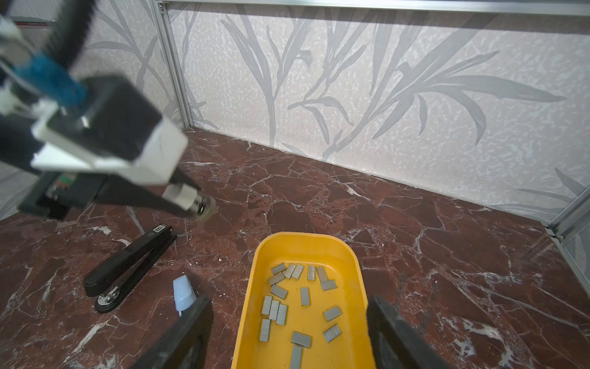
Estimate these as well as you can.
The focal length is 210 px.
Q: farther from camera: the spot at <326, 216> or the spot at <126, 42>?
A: the spot at <126, 42>
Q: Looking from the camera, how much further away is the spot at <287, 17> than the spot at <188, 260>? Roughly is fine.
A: 0.15 meters
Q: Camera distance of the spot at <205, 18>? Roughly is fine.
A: 0.64 meters
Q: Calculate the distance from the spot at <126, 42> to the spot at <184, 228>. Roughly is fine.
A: 0.59 meters
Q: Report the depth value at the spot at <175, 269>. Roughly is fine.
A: 0.38 meters
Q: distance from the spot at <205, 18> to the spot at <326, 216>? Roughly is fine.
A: 0.67 meters
